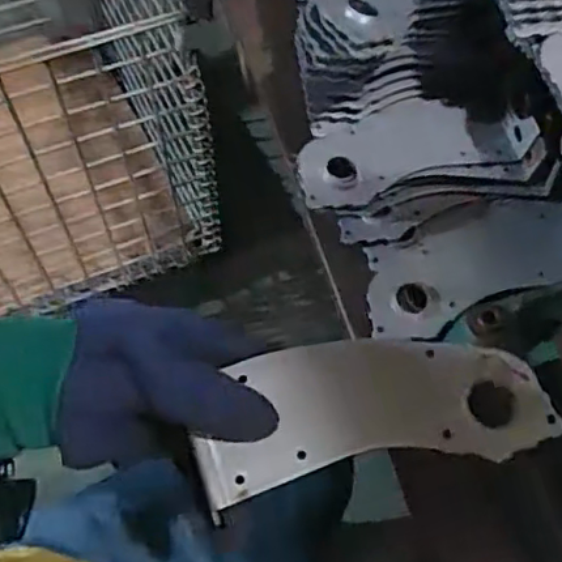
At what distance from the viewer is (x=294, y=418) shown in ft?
1.187

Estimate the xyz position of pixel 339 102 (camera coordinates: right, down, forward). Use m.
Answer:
(0.041, -0.125, 0.498)

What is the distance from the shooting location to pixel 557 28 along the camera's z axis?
0.444 metres

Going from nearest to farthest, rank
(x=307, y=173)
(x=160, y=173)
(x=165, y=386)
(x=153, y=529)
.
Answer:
1. (x=165, y=386)
2. (x=307, y=173)
3. (x=153, y=529)
4. (x=160, y=173)

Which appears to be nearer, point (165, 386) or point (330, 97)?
point (165, 386)

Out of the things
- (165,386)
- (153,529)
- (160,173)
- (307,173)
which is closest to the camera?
(165,386)

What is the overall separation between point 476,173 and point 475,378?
0.647ft

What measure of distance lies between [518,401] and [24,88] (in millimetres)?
624

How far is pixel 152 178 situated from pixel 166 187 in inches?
1.31

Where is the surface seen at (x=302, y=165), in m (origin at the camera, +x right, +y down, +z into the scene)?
(0.015, -0.078, 0.482)

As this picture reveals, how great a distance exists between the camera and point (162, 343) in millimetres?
350

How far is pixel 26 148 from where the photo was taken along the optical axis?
2.799ft

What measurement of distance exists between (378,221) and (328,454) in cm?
20.5

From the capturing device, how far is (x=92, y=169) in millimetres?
931

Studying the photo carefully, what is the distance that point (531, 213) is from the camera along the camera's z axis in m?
0.515

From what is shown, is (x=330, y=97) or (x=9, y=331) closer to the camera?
(x=9, y=331)

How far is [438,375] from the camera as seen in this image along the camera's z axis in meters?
0.365

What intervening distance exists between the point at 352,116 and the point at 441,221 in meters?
0.099

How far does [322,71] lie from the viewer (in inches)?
18.56

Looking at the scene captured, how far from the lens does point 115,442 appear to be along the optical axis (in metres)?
0.373

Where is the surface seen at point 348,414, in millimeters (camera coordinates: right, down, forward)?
(33, 63, 361)

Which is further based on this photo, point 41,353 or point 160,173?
point 160,173

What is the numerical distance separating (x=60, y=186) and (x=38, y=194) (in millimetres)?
28
